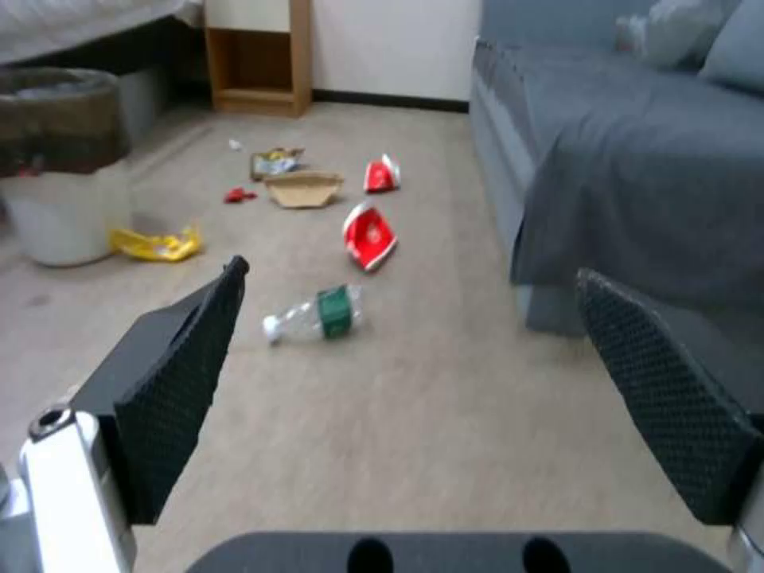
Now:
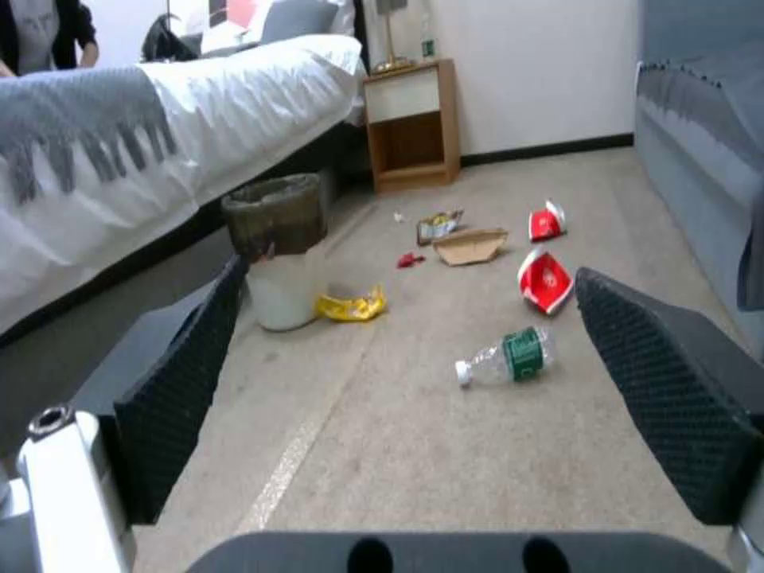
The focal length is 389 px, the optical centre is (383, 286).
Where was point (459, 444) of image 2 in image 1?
[257, 407]
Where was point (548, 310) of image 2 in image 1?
[367, 267]
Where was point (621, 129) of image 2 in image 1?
[460, 96]
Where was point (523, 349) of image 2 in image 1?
[333, 307]
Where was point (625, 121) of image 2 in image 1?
[464, 89]
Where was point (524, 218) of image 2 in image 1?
[363, 167]
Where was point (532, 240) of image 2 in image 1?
[367, 192]
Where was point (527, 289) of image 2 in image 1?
[350, 242]
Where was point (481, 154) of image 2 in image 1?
[332, 92]
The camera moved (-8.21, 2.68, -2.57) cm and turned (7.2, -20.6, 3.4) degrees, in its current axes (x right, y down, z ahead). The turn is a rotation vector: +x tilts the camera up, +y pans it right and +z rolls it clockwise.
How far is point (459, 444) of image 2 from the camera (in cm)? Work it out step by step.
Match in image 1: (257, 407)
Lens distortion: small, but non-square pixels can throw off triangulation
Depth ≈ 58.7 cm
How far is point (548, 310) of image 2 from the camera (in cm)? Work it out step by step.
Match in image 1: (367, 267)
Lens distortion: small
Without the rotation = (367, 267) rotated by (-7.2, 20.6, -3.4) degrees = (512, 313)
Parallax in x = 512 - 548 = -36 px
Pixels from centre = 512 - 383 = 129 px
Depth = (focal length * move right - pixels from centre * move ahead) / parallax = (389 * (-8.21) - 129 * (-2.57)) / (-36) = (-3193.69 - (-331.53)) / (-36) = -2862.16 / (-36) = 79.5 cm
